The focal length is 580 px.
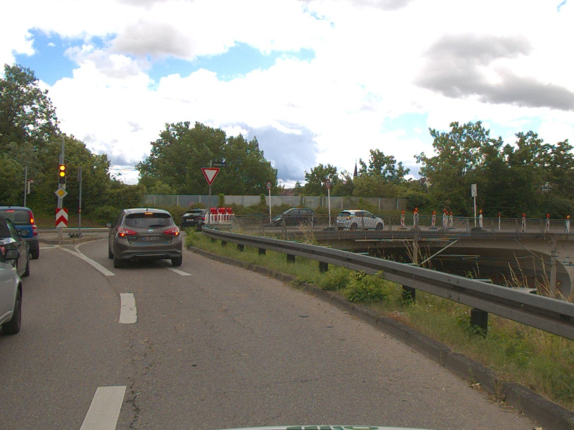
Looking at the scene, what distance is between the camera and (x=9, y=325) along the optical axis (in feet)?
23.7

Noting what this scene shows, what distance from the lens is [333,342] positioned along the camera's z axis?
6.88 meters

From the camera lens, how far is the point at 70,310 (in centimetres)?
918

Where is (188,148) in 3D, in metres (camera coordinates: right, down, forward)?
(-12.64, -8.19, 74.71)

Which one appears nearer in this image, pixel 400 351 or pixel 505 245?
pixel 400 351

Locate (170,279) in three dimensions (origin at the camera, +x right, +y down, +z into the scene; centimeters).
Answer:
(-258, 137, 1297)

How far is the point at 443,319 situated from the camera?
7.43 meters

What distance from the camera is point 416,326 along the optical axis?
720 centimetres

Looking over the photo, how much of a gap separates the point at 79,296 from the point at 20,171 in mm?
38517

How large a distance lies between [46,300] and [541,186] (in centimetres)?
6580

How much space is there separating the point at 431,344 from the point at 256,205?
46527 mm

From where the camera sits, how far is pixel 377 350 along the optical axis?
6.51 meters

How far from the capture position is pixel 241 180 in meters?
71.1

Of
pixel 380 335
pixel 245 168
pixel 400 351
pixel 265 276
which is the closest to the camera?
pixel 400 351

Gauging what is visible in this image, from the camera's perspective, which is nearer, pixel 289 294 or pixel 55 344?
pixel 55 344

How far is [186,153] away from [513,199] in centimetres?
4004

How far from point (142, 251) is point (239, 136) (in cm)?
6388

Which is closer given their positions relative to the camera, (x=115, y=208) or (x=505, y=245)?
(x=505, y=245)

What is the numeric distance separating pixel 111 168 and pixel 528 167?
39327mm

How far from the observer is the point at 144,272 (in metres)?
14.4

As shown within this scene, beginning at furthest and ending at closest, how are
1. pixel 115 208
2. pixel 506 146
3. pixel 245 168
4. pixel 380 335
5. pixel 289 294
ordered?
pixel 245 168, pixel 506 146, pixel 115 208, pixel 289 294, pixel 380 335

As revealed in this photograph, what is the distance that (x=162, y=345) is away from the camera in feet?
22.3

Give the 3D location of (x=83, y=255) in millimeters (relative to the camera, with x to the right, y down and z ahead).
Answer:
(-6600, 1251, 18958)
